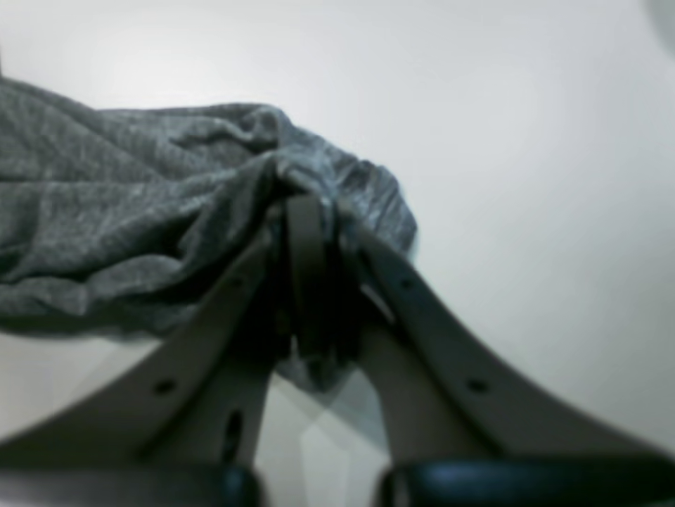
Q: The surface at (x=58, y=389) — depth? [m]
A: It's about 0.18 m away.
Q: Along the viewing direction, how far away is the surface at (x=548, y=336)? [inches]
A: Roughly 7 in.
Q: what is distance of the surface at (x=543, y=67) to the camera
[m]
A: Maybe 0.19 m.
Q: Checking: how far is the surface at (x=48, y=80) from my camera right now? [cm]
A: Looks like 20 cm.
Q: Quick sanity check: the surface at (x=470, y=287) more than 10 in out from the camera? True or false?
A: False
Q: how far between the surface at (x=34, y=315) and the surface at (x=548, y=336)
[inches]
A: I'd say 9 in.
